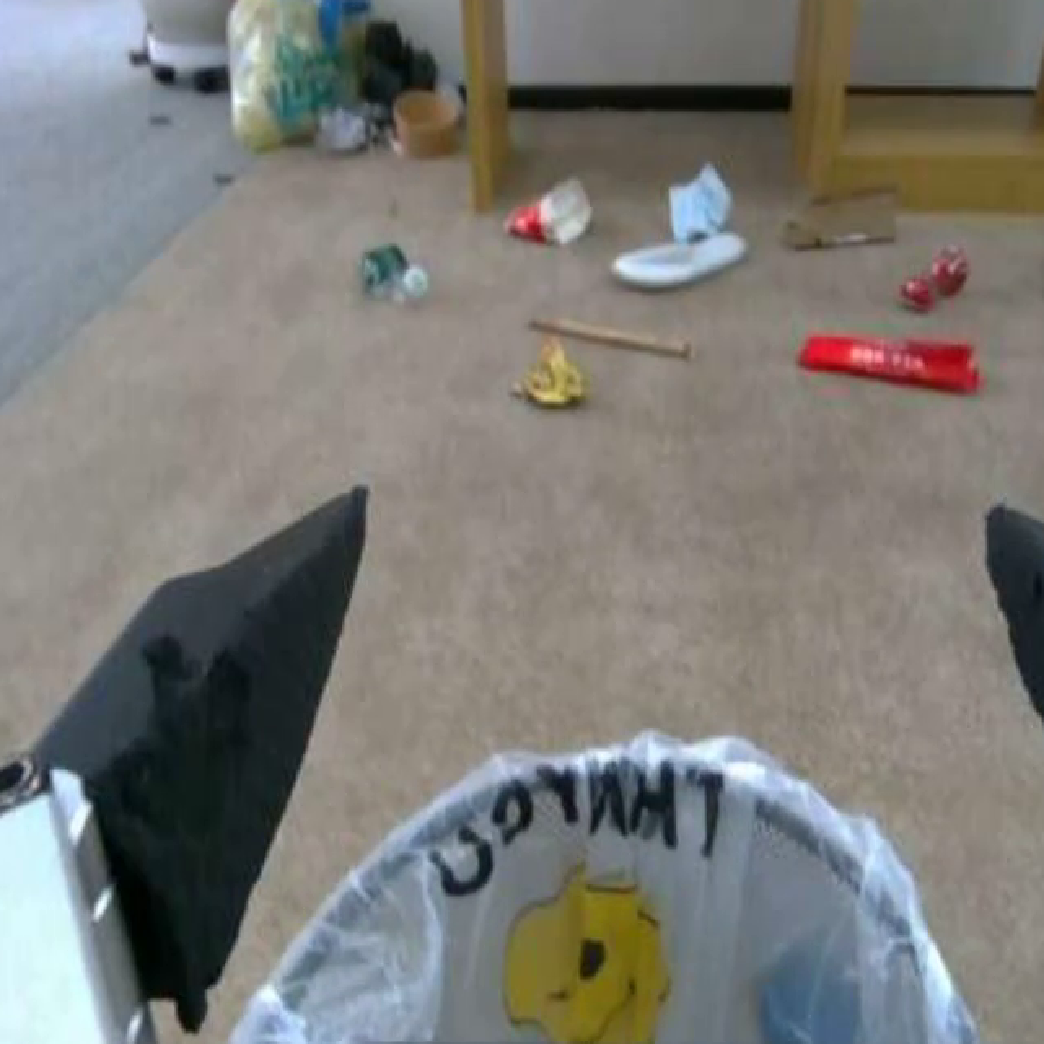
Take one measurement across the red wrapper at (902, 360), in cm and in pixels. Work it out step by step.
Actual size ≈ 22.7 cm
Edge pixels: (803, 348), (978, 370)
Size in pixels = sqrt((978 - 803)^2 + (370 - 348)^2) = 176 px
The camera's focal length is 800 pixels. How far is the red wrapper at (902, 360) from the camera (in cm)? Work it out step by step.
Depth = focal length * actual size / size in pixels = 800 * 22.7 / 176 = 103.2 cm
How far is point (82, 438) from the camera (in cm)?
99.6
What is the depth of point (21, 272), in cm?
136.4
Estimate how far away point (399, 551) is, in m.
0.84
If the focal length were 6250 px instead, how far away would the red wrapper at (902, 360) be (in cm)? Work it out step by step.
Depth = focal length * actual size / size in pixels = 6250 * 22.7 / 176 = 806.1 cm
